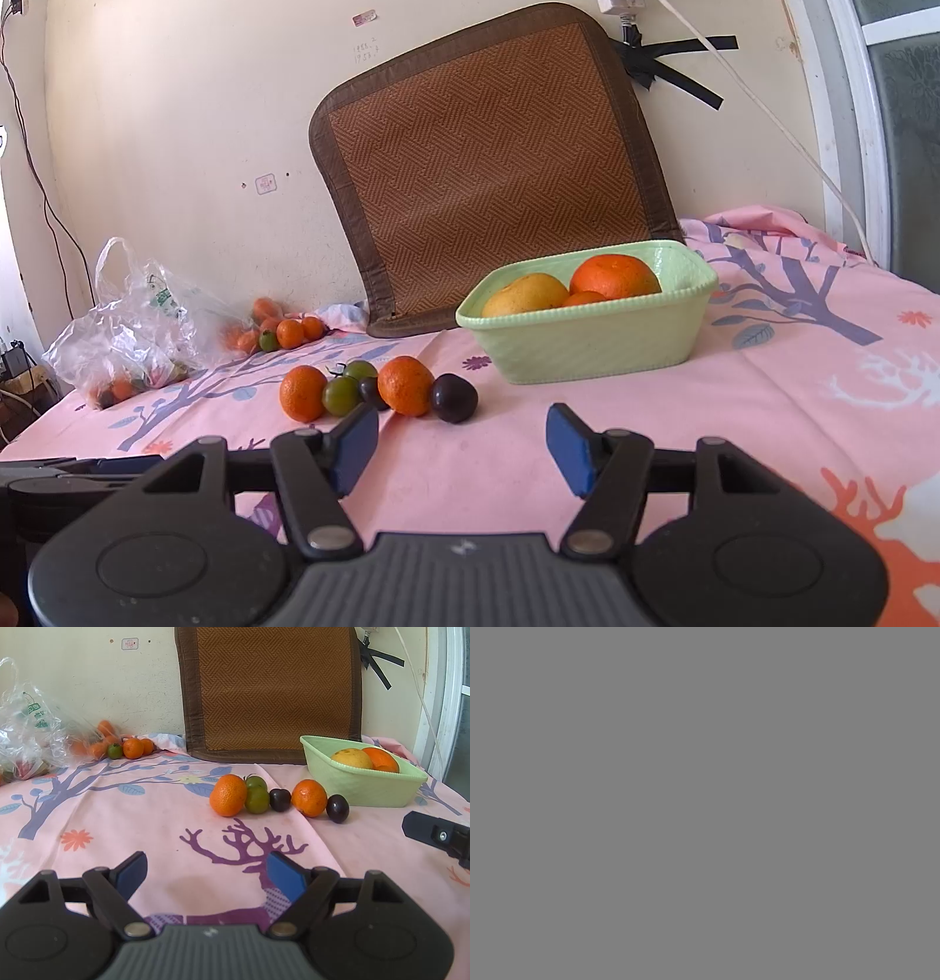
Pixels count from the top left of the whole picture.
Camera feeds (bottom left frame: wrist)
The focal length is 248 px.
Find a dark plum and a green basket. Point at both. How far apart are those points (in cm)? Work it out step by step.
Dark plum: pixel (280, 799), depth ≈ 25.3 cm
Green basket: pixel (370, 785), depth ≈ 25.3 cm
Difference across the image ≈ 12.2 cm
Depth difference = 25.3 - 25.3 = 0.0 cm
Straight-line distance = sqrt(difference across the image^2 + depth difference^2) = sqrt(12.2^2 + 0.0^2) = 12.2 cm
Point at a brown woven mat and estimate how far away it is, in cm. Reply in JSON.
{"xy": [271, 679], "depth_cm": 43.4}
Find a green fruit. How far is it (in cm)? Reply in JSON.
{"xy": [114, 752], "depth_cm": 41.0}
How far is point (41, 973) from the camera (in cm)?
3.5
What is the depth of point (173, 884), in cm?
16.7
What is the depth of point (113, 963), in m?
0.04
